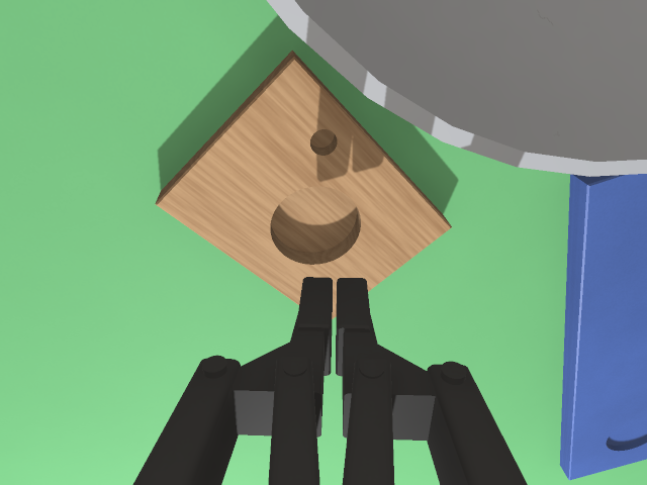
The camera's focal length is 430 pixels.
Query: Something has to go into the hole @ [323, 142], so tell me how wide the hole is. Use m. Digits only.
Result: 0.007
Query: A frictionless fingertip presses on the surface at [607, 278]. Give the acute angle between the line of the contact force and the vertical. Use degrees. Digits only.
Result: 0
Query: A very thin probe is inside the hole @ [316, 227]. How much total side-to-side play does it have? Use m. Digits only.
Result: 0.027
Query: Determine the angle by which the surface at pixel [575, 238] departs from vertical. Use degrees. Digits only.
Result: 0
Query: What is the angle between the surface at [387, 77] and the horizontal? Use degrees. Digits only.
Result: 63
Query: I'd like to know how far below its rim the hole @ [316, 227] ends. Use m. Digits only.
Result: 0.007
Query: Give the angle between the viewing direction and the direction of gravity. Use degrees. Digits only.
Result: 34
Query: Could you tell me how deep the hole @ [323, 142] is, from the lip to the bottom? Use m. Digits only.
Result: 0.006
